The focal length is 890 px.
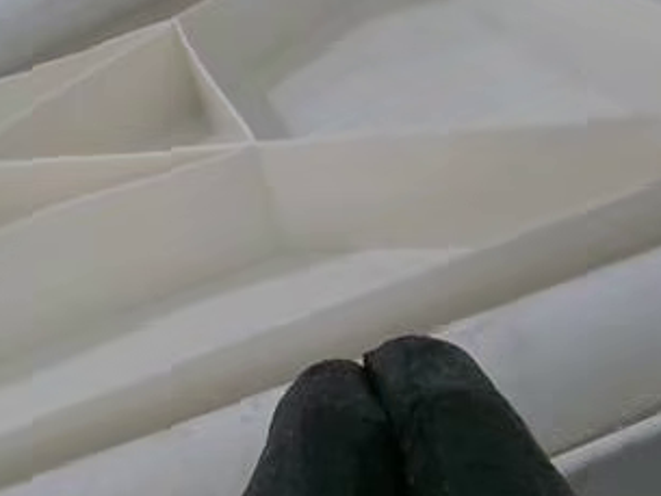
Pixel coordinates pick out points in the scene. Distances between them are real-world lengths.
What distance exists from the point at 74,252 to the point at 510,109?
12.1 centimetres

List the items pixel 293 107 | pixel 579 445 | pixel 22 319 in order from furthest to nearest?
1. pixel 293 107
2. pixel 22 319
3. pixel 579 445

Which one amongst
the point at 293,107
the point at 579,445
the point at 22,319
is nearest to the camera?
the point at 579,445

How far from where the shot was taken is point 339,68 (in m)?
0.283

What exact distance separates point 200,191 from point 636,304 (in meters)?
0.095

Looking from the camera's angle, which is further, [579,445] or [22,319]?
[22,319]

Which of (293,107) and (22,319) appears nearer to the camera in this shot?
(22,319)

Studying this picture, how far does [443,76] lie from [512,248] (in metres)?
0.119

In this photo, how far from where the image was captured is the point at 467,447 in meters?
0.072

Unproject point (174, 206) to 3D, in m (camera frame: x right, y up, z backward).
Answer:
(-0.034, 0.009, -0.192)

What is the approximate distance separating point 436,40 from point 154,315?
139 millimetres

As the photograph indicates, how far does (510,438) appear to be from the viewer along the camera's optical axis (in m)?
0.073

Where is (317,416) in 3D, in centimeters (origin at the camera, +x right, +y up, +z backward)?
(-0.1, -1.5, -7.8)

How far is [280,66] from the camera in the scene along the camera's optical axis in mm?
287

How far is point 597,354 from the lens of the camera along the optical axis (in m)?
0.133

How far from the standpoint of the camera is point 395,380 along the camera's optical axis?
86 millimetres

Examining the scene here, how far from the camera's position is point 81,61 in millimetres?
259

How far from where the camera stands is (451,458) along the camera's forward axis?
7.1 cm

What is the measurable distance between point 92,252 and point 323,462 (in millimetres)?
134

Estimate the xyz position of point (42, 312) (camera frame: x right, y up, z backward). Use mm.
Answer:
(-64, -14, -194)

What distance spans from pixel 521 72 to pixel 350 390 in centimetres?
19.2

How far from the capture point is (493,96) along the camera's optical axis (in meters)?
0.249
